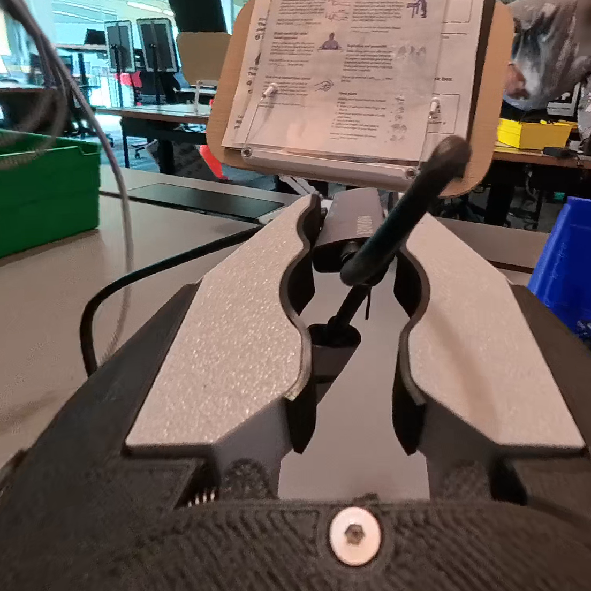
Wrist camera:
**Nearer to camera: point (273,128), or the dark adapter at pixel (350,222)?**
The dark adapter at pixel (350,222)

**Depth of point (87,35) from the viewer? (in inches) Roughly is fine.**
187 in

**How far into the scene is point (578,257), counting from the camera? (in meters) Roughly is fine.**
0.36 m

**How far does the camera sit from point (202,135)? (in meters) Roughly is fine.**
2.13 m

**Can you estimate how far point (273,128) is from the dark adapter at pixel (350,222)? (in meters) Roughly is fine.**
0.41 m

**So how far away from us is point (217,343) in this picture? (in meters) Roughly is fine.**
0.08 m

